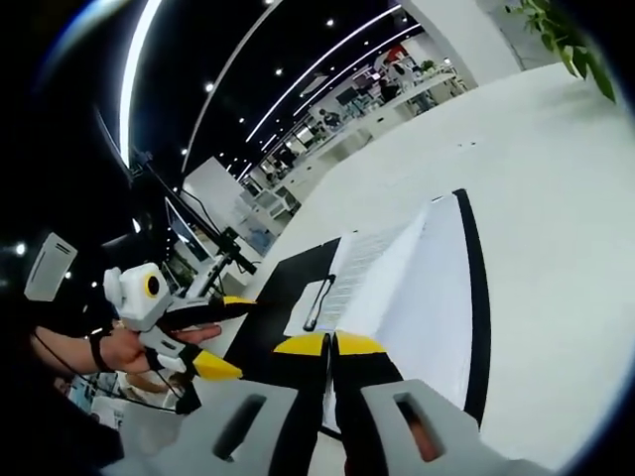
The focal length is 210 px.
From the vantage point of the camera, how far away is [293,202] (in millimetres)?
3325

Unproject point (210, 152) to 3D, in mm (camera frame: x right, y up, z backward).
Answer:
(-2832, 2235, -4279)

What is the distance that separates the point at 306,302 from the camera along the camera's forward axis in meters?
0.334

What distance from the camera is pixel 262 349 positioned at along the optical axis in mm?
319

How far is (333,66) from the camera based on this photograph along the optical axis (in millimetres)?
4562

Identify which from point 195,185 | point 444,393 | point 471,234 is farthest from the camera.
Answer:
point 195,185

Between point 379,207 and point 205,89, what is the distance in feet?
10.972

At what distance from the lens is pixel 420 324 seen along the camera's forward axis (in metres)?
0.162

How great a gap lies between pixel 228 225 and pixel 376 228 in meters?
4.330

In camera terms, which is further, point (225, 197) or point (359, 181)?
point (225, 197)

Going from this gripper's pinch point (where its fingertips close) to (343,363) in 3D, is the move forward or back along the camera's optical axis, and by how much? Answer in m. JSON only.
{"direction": "back", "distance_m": 0.048}

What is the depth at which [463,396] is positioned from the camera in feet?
0.298

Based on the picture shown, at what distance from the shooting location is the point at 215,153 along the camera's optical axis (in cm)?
448.9

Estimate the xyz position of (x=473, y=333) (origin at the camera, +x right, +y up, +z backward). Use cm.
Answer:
(11.8, -7.3, -12.5)

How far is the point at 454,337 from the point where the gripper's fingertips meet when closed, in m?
0.097

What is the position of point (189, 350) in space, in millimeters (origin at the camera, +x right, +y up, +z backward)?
(-138, -110, -159)

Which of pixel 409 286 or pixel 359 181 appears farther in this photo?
pixel 359 181

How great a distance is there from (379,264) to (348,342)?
18.3 centimetres

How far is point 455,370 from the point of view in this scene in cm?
10.8

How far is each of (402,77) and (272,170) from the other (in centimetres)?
393.6

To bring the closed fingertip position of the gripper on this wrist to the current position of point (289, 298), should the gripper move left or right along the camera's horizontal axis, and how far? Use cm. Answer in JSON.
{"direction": "left", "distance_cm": 7.3}

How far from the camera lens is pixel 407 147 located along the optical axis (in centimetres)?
54.9

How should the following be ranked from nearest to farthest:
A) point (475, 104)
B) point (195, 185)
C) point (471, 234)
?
point (471, 234) < point (475, 104) < point (195, 185)

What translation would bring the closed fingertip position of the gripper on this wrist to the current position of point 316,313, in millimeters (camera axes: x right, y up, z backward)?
(-17, -39, -159)

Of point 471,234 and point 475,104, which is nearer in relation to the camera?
point 471,234

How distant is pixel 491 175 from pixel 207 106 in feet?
12.149

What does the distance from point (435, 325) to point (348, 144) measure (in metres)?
3.465
